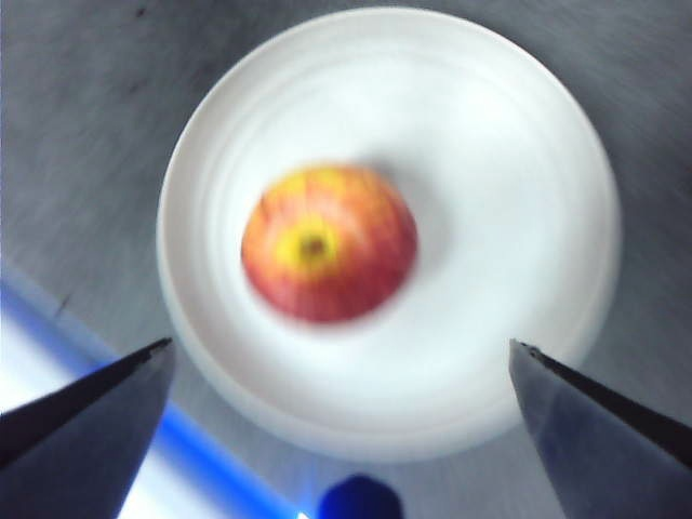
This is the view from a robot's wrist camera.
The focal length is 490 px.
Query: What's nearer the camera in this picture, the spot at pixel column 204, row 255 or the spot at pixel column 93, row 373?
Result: The spot at pixel column 93, row 373
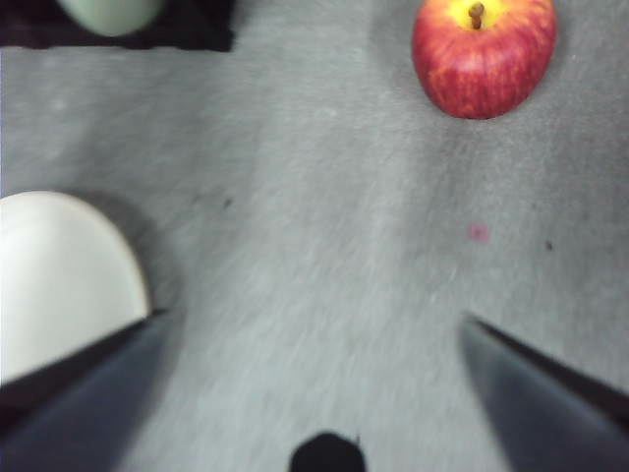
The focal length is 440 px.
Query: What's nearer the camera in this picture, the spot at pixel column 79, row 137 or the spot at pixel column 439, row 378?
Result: The spot at pixel column 439, row 378
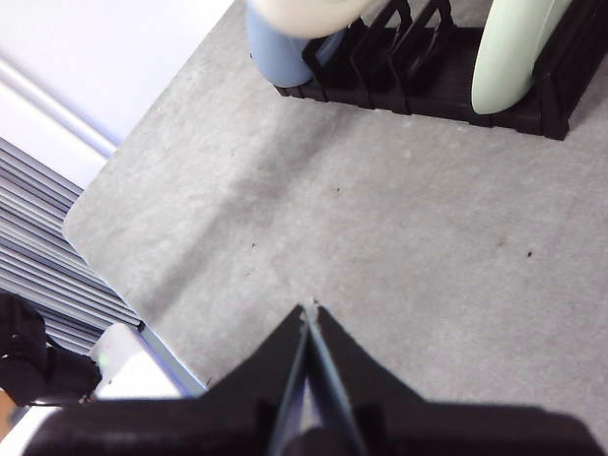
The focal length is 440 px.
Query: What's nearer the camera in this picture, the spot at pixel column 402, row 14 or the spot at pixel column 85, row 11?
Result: The spot at pixel column 402, row 14
